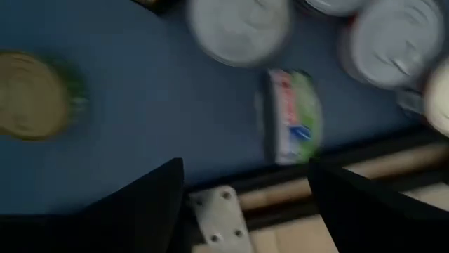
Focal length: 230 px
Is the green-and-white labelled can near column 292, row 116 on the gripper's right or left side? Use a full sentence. In the photo, the green-and-white labelled can near column 292, row 116 is found to the right of the gripper.
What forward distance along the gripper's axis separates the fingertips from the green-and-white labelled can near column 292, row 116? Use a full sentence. The along-axis distance from the fingertips to the green-and-white labelled can near column 292, row 116 works out to 0.069 metres.
